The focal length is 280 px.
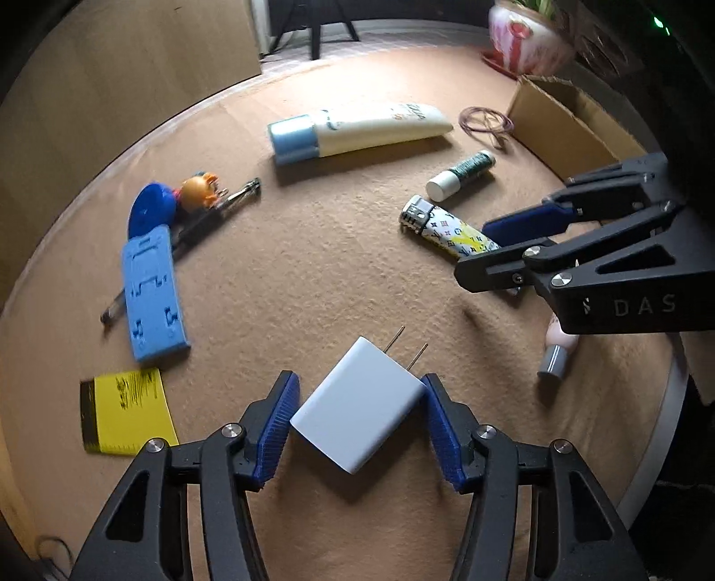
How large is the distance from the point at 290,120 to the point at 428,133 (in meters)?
0.110

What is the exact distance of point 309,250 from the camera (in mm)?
161

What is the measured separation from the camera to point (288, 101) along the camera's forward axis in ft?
0.757

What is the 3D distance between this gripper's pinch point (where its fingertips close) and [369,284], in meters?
0.053

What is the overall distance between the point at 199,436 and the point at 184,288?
3.61 inches

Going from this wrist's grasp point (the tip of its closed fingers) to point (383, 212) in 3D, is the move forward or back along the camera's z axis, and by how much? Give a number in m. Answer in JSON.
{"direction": "forward", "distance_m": 0.043}

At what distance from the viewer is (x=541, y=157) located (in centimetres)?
20.8

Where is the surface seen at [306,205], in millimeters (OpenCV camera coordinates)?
(-35, -67, 174)

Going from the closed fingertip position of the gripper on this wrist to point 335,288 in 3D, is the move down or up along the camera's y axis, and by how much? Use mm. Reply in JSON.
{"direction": "up", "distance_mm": 44}

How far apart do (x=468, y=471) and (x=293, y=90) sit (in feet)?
1.188

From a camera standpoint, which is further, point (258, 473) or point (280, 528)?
point (280, 528)

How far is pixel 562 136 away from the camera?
0.169 m

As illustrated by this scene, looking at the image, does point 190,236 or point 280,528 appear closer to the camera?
point 280,528

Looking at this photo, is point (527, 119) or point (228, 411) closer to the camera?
point (228, 411)

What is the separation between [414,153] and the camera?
0.198 meters

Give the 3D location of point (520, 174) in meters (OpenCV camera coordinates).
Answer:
(0.146, -0.117, 0.198)

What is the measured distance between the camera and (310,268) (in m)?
0.157

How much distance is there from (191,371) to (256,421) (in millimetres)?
81

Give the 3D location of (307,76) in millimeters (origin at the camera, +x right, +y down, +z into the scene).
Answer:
(-65, -292, 259)

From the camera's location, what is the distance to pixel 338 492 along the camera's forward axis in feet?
0.375

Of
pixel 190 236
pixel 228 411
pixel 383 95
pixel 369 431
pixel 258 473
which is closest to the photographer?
pixel 258 473

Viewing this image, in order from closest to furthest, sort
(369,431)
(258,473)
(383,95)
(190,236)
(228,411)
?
(258,473)
(369,431)
(228,411)
(190,236)
(383,95)

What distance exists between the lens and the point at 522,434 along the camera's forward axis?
124mm

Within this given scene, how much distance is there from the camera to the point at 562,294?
6.9 centimetres

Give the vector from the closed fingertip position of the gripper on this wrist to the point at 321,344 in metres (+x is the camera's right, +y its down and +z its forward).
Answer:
(-0.019, -0.014, 0.011)

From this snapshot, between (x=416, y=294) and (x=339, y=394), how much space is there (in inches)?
3.14

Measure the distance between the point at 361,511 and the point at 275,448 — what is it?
0.226 feet
